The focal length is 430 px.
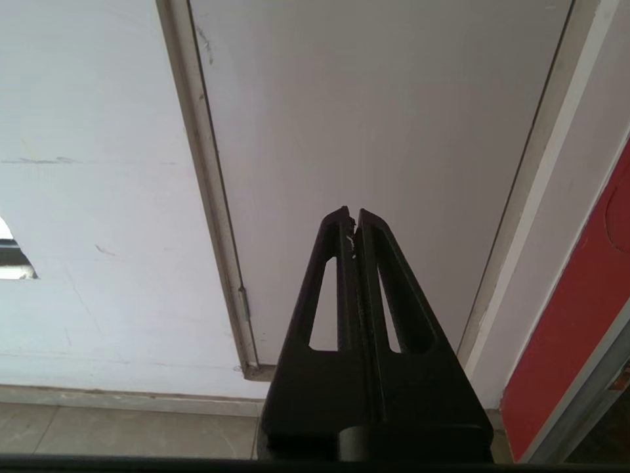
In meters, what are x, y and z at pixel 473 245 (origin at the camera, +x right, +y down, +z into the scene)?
(0.293, 0.015, 0.784)

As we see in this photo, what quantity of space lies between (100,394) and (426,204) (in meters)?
1.026

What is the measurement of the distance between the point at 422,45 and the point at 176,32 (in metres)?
0.333

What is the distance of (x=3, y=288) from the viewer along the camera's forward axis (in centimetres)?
92.1

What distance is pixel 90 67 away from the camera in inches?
23.28

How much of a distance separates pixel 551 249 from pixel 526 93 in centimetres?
28.0

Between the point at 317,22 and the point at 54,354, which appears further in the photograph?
the point at 54,354

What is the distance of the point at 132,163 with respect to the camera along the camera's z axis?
68.7 centimetres

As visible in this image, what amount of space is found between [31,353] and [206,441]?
1.666 ft

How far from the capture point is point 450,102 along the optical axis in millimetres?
618

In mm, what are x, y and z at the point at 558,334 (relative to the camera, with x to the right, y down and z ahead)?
(440, 177, 763)

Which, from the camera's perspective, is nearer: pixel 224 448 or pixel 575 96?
pixel 575 96

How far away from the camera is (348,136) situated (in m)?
0.662

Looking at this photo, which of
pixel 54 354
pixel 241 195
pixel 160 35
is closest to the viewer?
pixel 160 35

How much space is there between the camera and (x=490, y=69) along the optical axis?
58.5cm

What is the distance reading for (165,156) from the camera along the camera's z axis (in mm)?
675

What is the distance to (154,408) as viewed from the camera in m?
1.169

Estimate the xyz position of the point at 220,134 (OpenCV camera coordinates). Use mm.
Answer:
(-149, -163, 678)

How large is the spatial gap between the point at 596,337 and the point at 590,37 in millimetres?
435

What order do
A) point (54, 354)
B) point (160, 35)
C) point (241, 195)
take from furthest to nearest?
point (54, 354), point (241, 195), point (160, 35)

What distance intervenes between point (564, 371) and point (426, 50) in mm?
593

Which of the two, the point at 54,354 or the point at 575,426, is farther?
the point at 54,354

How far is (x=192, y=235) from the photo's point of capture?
78.0 centimetres
